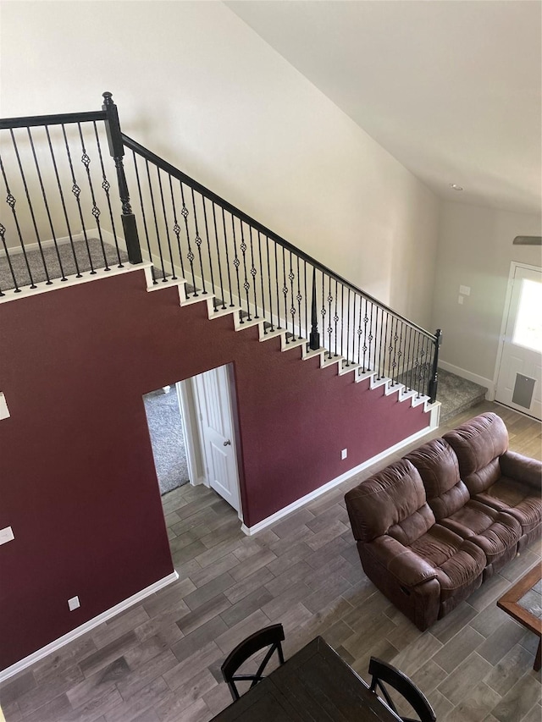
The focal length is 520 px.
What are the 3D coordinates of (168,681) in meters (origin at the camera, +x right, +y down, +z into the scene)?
(-0.82, 2.55, 4.16)

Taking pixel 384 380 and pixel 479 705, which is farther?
pixel 384 380

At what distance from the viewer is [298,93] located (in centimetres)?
564

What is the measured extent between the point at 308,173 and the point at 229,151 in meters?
1.04

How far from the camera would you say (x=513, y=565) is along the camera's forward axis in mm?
5027

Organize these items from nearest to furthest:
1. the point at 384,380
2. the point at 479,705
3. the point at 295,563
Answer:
1. the point at 479,705
2. the point at 295,563
3. the point at 384,380

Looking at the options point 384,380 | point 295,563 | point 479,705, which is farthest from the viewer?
point 384,380

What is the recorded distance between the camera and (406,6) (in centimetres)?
360

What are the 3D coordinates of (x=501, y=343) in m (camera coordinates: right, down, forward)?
(3.28, -0.25, 7.44)

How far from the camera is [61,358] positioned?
12.1 ft

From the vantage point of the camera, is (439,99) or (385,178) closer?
(439,99)

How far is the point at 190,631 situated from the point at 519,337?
5.62 metres

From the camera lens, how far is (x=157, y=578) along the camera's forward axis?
490cm

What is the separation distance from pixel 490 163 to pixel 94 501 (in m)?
4.89

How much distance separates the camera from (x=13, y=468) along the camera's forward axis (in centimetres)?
377

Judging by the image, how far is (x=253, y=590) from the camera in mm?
4887

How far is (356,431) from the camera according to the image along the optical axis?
20.1ft

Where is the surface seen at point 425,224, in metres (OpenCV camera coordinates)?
(2.23, -1.97, 7.55)

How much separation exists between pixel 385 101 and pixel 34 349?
398cm

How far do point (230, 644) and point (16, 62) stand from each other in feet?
16.9

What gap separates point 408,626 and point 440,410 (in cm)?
344

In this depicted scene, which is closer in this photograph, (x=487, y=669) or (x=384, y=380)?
(x=487, y=669)

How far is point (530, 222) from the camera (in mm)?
6605
